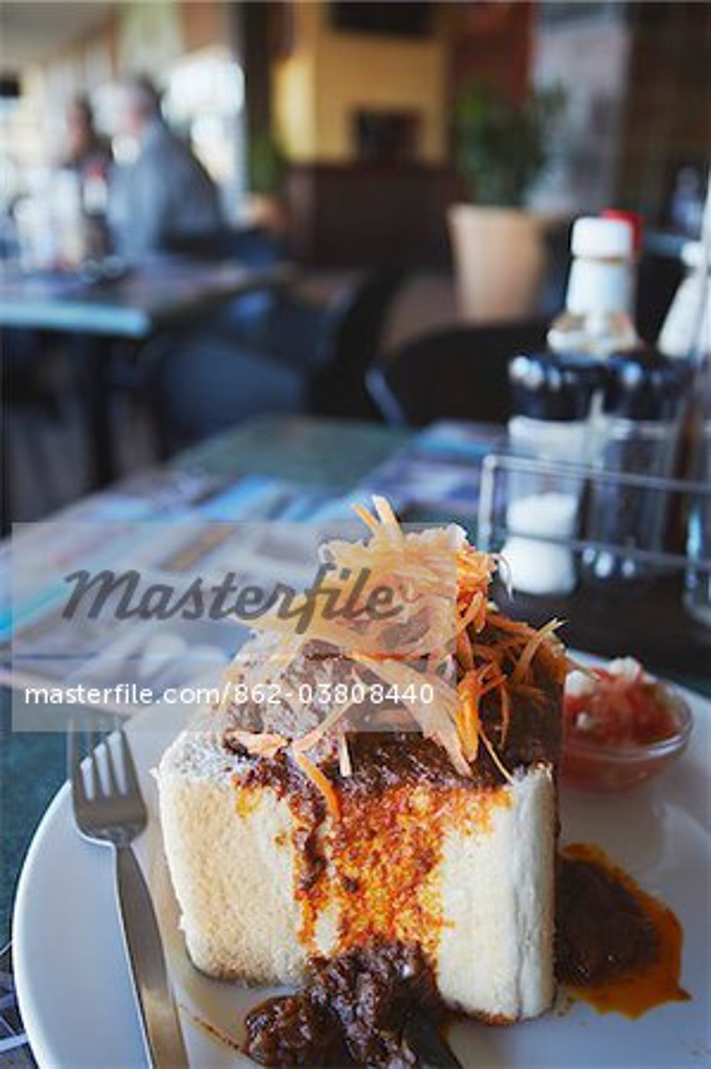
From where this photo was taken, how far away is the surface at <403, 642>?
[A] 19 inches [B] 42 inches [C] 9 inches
A

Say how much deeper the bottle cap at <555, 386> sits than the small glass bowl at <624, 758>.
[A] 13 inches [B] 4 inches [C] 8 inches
B

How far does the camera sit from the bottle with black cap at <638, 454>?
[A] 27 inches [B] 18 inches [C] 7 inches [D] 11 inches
A

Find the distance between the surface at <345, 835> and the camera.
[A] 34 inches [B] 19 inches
B

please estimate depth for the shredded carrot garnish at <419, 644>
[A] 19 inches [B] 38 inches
A

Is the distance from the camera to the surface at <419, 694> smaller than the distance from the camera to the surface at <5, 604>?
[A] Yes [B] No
A

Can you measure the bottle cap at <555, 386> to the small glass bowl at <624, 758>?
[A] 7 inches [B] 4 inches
A

